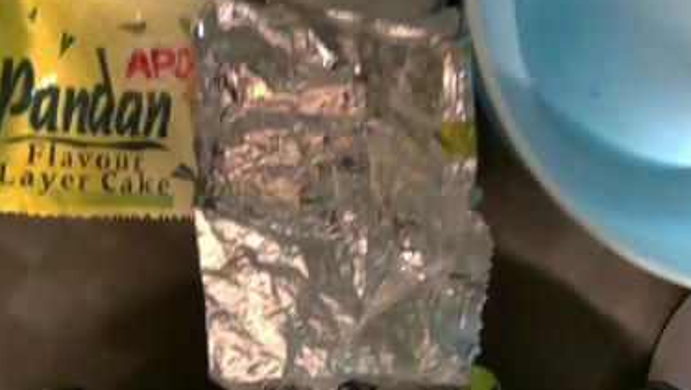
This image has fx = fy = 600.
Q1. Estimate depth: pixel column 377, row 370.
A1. That's 10.2 centimeters.

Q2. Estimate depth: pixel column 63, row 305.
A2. That's 14.5 centimeters.

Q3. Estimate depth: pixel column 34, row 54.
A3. That's 12.9 centimeters.

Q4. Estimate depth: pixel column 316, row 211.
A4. That's 10.6 centimeters.

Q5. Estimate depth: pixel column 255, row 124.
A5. That's 10.9 centimeters.

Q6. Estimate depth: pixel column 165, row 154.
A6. That's 13.2 centimeters.

